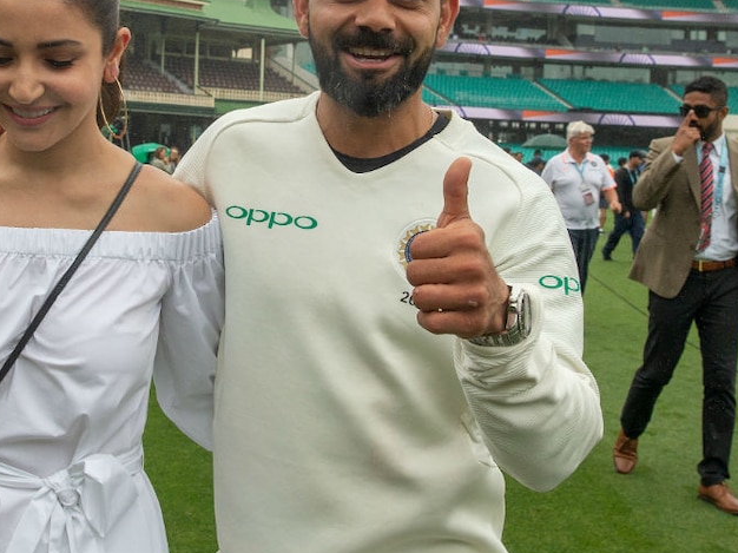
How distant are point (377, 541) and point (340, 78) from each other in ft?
2.07

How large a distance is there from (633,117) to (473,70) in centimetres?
725

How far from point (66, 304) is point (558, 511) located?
3183 millimetres

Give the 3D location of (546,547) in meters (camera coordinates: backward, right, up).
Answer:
(-3.56, 0.63, -0.96)

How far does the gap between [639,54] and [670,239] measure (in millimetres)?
33749

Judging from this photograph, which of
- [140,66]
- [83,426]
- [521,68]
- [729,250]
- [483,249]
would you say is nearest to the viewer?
[483,249]

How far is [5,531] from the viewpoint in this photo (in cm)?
114

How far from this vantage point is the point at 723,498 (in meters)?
4.14

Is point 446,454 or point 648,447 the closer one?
point 446,454

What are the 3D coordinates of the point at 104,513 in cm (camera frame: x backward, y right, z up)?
(-116, -32, -28)

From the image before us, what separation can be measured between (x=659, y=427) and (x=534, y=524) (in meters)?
1.88

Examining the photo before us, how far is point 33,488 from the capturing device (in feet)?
3.77

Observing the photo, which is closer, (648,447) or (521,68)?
(648,447)

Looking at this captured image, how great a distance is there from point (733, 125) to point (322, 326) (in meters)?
37.1

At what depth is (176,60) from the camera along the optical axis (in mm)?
3373

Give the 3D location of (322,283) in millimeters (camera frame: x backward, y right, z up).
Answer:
(-1304, -64, -9)

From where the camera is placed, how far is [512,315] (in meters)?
1.02

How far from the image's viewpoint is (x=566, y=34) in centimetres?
3441

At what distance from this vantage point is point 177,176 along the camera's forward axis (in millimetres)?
1510

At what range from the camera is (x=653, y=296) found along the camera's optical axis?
448cm

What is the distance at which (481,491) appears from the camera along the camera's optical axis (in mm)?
1371

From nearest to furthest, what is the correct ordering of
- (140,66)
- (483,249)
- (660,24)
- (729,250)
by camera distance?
1. (483,249)
2. (140,66)
3. (729,250)
4. (660,24)

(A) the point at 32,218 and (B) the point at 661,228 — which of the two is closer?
(A) the point at 32,218
